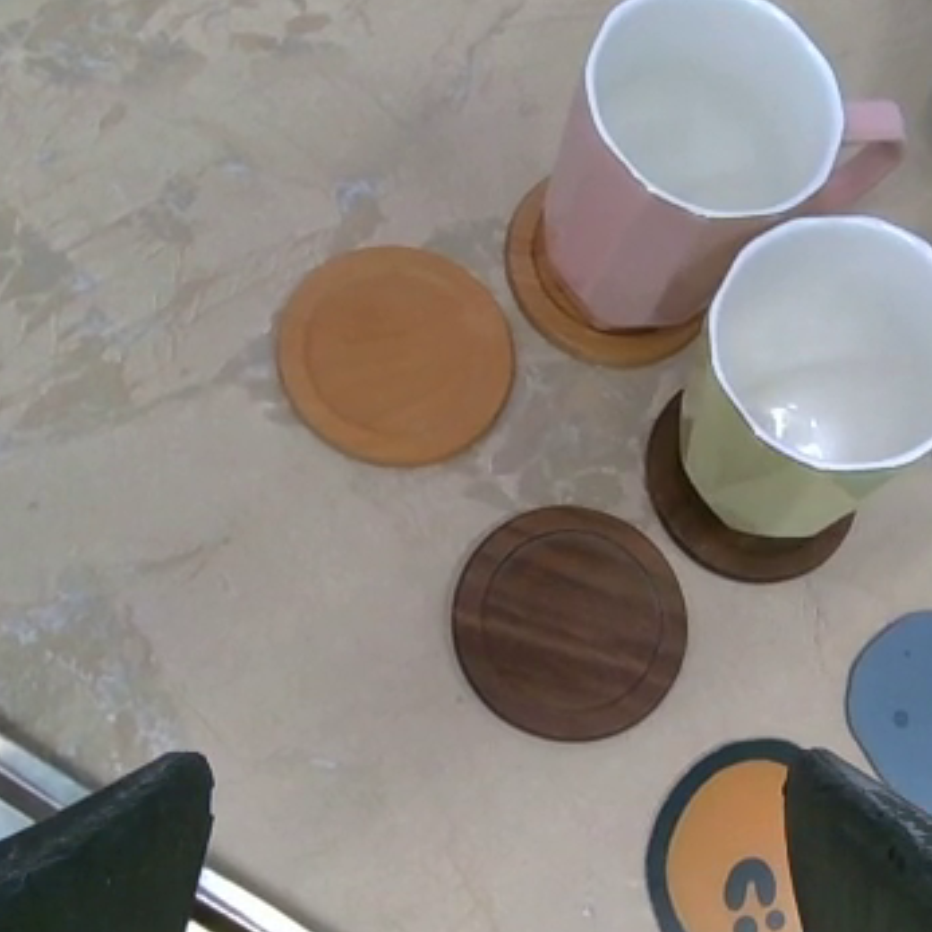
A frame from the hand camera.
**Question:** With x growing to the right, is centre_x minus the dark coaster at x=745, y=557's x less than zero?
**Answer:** yes

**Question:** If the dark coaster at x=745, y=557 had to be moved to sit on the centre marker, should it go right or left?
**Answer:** left

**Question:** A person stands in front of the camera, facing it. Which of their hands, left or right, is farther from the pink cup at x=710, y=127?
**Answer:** right

